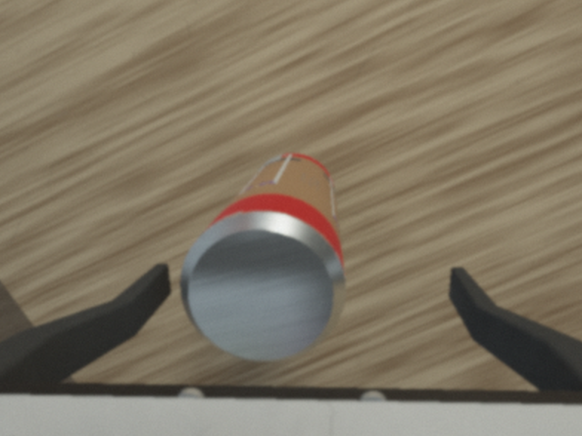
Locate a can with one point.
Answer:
(269, 266)

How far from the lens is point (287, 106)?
231mm

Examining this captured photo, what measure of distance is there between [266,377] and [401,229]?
0.492 feet

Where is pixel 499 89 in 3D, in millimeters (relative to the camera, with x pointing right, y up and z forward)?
(129, 79, 216)

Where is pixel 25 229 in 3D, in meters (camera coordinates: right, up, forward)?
(-0.172, -0.006, 0.273)

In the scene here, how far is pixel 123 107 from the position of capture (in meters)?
0.241

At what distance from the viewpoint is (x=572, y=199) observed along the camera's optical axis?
0.232 meters

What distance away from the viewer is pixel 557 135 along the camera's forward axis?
221 millimetres

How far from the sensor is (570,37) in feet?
0.666

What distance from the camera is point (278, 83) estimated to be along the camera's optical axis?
228 mm

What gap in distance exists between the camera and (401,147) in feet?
0.763

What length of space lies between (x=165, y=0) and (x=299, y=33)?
78mm

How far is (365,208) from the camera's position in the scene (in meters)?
0.247
